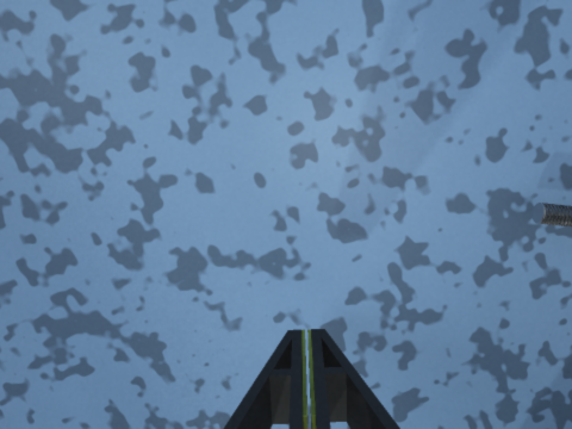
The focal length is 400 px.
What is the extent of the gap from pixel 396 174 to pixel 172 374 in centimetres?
9.3

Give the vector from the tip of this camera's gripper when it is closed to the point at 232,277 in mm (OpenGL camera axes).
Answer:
(-21, 16, -18)

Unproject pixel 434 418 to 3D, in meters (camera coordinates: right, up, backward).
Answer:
(0.049, -0.067, -0.131)

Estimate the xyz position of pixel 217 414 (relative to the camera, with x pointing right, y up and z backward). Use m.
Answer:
(-0.022, -0.065, -0.133)

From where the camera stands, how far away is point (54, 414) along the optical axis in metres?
0.135

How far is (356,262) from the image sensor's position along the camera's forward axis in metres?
0.121

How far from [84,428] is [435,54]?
0.518 feet

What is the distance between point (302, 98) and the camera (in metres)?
0.111

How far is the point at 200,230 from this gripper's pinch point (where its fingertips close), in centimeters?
4.5

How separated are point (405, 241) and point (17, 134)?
0.114m

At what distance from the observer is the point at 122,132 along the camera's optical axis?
0.115 meters

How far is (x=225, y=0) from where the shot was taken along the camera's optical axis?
107mm

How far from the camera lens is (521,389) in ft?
0.419

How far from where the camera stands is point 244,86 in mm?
111

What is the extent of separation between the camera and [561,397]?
0.128 m

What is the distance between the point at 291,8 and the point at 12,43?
75 mm

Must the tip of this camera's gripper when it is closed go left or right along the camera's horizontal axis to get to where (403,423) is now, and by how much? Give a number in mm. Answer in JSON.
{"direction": "right", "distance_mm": 33}

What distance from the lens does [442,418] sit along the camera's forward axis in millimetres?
131

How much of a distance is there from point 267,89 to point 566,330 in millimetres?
117

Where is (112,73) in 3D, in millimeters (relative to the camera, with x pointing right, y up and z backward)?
(-47, 38, -112)

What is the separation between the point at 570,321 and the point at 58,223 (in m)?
0.158
